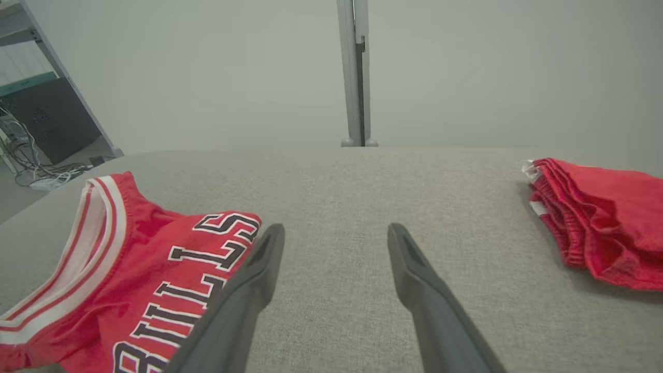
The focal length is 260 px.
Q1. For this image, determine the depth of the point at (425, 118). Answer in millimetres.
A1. 691 mm.

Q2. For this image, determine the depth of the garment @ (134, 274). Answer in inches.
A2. 8.5 in.

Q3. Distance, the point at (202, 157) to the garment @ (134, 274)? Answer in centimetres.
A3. 34.1 cm.

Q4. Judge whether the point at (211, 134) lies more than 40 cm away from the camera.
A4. Yes.

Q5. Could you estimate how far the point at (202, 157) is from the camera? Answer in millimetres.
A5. 505 mm.

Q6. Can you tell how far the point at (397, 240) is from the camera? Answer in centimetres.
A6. 9.4 cm.

